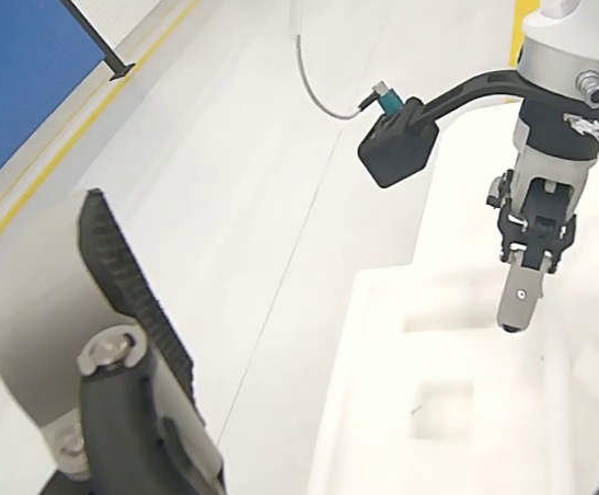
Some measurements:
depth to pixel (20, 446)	167.6cm
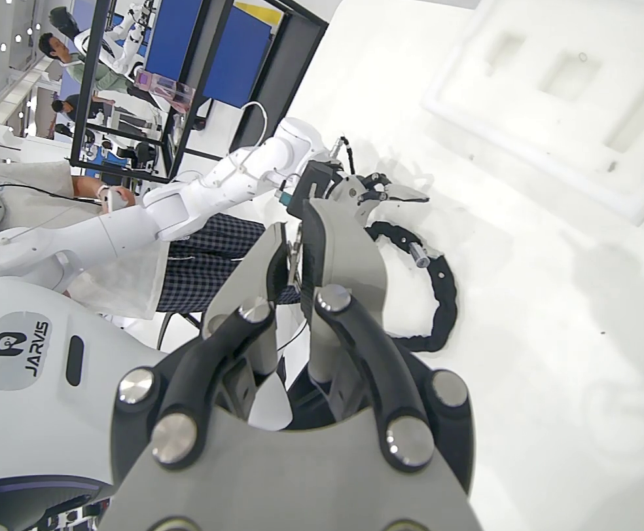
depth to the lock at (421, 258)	46.3cm
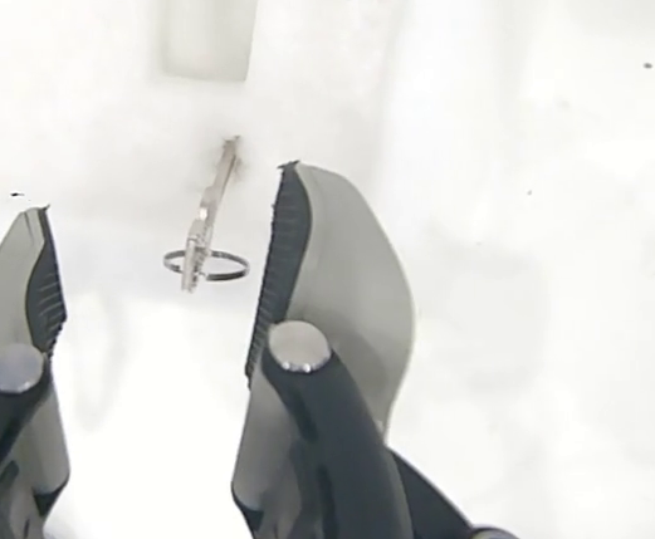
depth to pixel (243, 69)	15.2cm
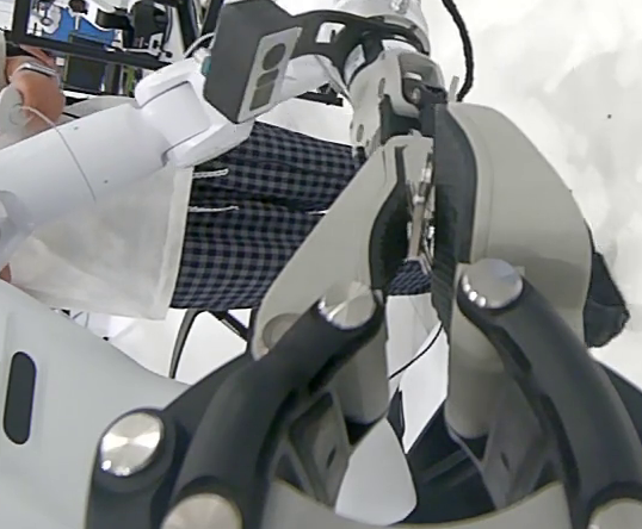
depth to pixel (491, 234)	9.1cm
